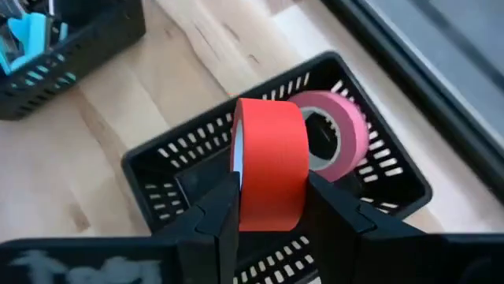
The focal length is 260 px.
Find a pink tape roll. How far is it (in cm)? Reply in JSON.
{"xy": [323, 102], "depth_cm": 16.3}
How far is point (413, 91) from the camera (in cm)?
22.3
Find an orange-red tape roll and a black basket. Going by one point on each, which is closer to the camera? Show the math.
Orange-red tape roll: at (270, 150), depth ≈ 9.2 cm
Black basket: at (177, 165), depth ≈ 19.7 cm
Comparison: 9.2 < 19.7
Closer to the camera: orange-red tape roll
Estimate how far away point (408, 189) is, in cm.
15.9
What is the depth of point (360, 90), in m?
0.162
